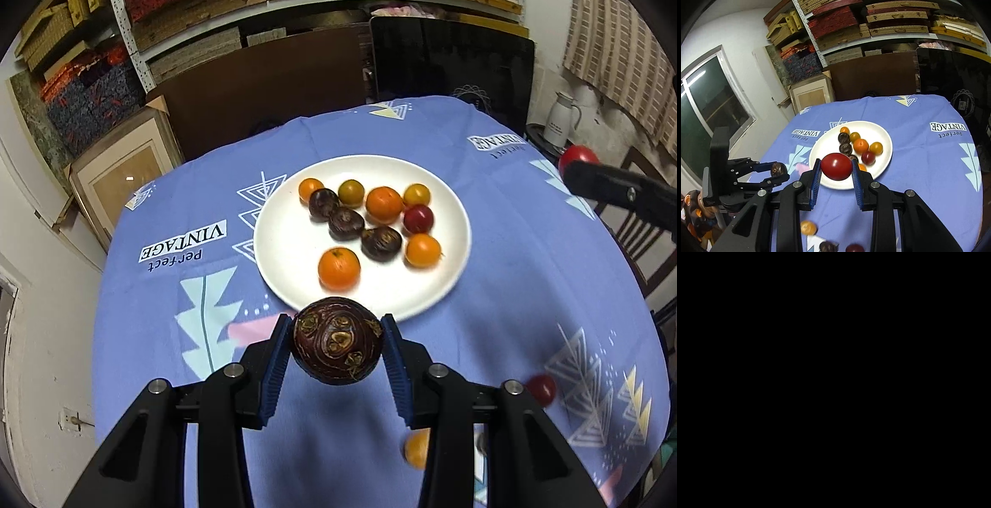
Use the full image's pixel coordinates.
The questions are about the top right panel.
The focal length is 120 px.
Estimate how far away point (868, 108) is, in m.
0.517
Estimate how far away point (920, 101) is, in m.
0.420
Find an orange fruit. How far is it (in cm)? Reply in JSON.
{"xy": [808, 228], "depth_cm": 20.5}
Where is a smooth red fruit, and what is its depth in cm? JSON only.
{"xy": [836, 166], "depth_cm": 10.4}
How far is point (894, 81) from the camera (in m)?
0.909
